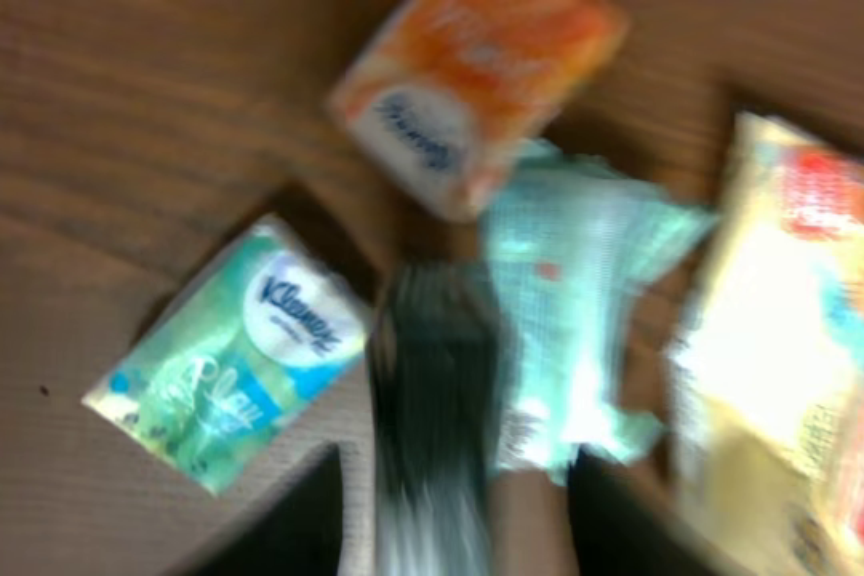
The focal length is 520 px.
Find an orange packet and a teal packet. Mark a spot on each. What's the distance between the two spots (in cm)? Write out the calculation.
Orange packet: at (464, 77), depth ~ 14.6 cm
Teal packet: at (253, 341), depth ~ 14.7 cm
Offset across the image ~ 9.5 cm
Depth offset = 14.7 - 14.6 = 0.1 cm
Total distance = sqrt(offset across the image**2 + depth offset**2) = sqrt(9.5**2 + 0.1**2) = 9.5 cm
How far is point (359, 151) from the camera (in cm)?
17.6
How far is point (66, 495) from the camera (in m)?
0.180
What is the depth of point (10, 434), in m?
0.172
